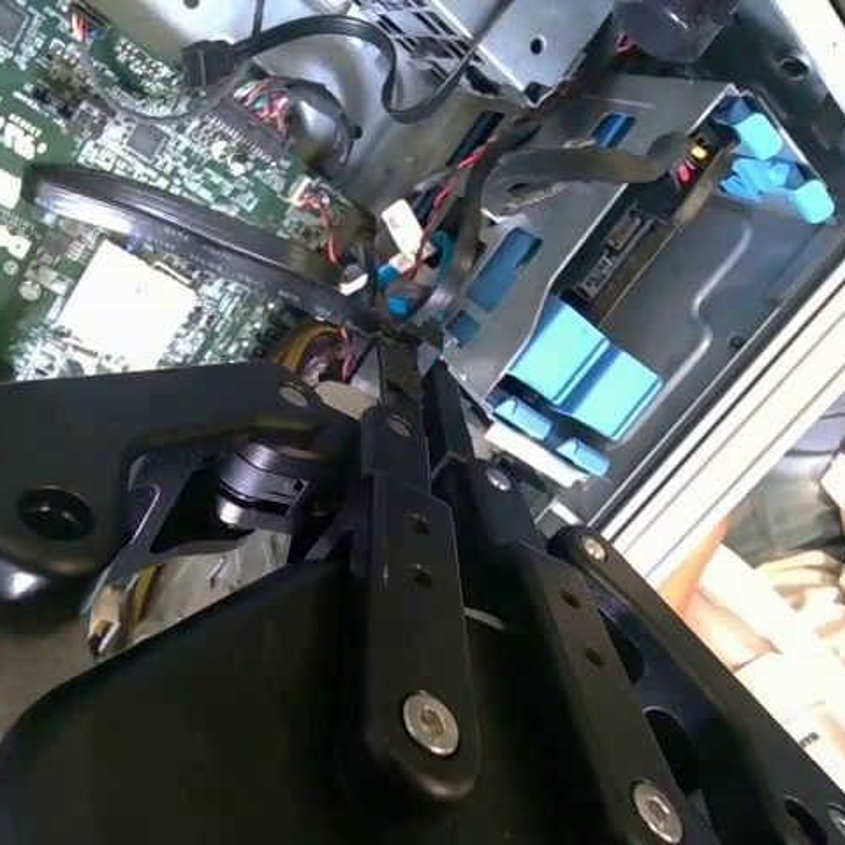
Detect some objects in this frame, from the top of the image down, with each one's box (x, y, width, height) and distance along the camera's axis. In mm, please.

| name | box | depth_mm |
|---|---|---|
| black flat cable | [183, 0, 331, 125] | 241 |
| blue plastic latch | [713, 99, 72, 61] | 192 |
| black flat cable | [415, 120, 127, 199] | 221 |
| blue plastic latch | [722, 157, 112, 68] | 230 |
| black flat cable | [21, 164, 377, 170] | 149 |
| blue plastic latch | [511, 298, 151, 142] | 214 |
| blue plastic latch | [495, 396, 56, 44] | 214 |
| blue plastic latch | [556, 438, 55, 39] | 228 |

